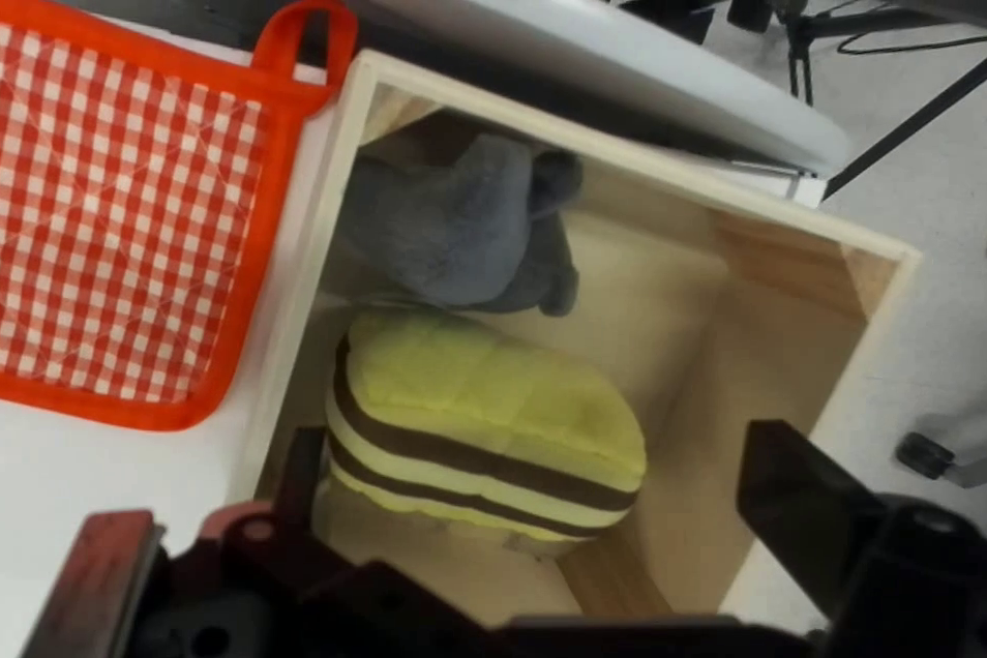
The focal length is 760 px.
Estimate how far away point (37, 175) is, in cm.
20.1
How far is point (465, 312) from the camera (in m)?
0.221
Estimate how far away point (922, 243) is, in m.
1.132
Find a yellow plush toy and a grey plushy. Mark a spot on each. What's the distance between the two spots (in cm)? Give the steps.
Yellow plush toy: at (482, 427), depth ≈ 18.1 cm
Grey plushy: at (455, 229), depth ≈ 16.5 cm
Difference in the image plane ≈ 4.5 cm
Depth difference = 18.1 − 16.5 = 1.6 cm
Distance = √(difference in the image plane² + depth difference²) = √(4.5² + 1.6²) = 4.8 cm
